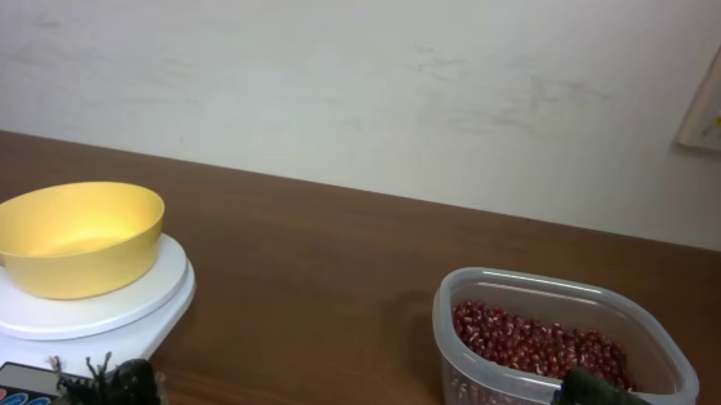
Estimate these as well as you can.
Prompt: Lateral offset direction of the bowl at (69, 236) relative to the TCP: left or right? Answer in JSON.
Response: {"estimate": "left"}

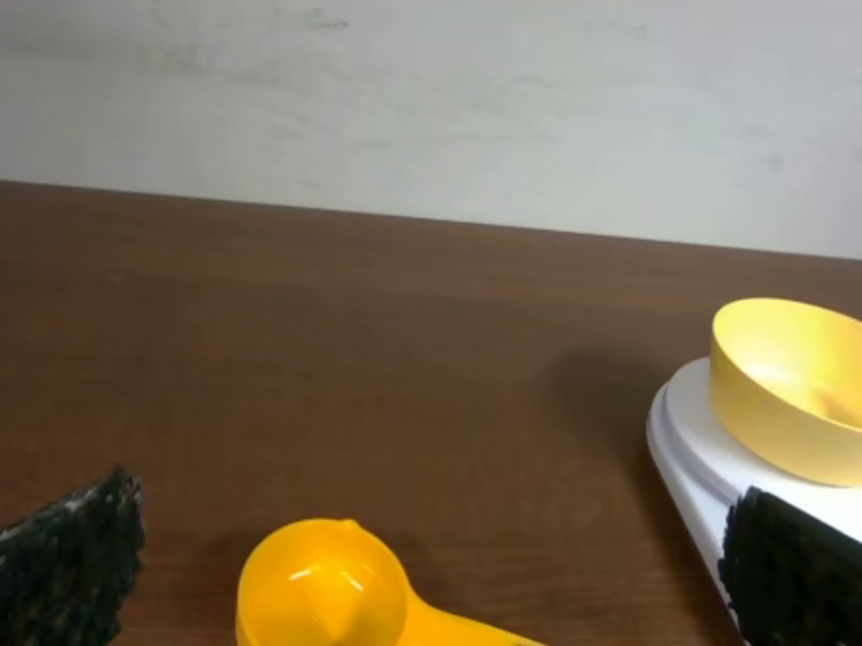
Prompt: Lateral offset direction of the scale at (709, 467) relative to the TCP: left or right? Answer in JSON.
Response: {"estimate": "right"}

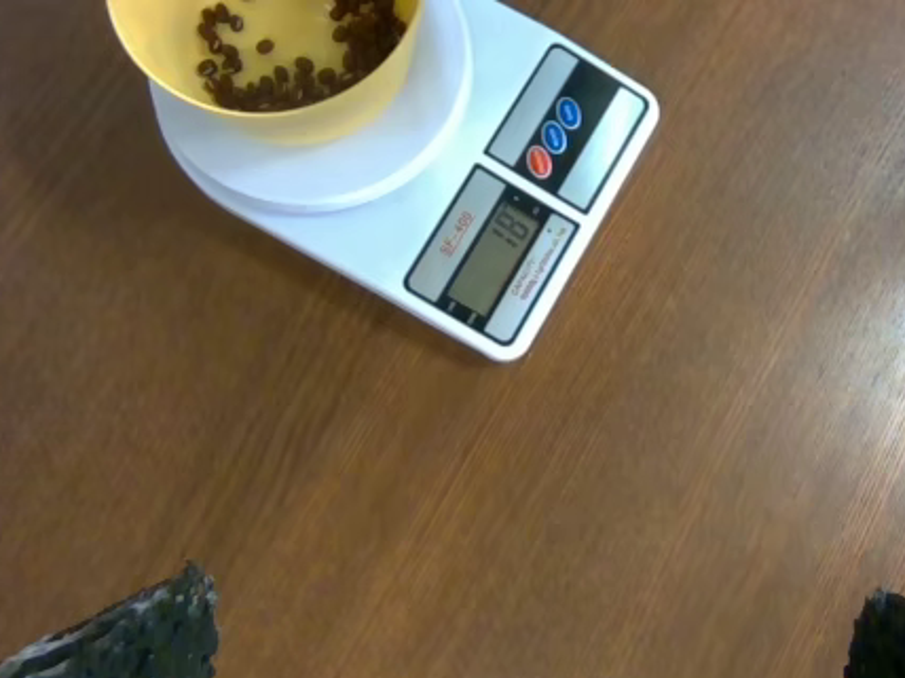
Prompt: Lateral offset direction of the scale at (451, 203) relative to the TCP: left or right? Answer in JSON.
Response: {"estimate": "left"}

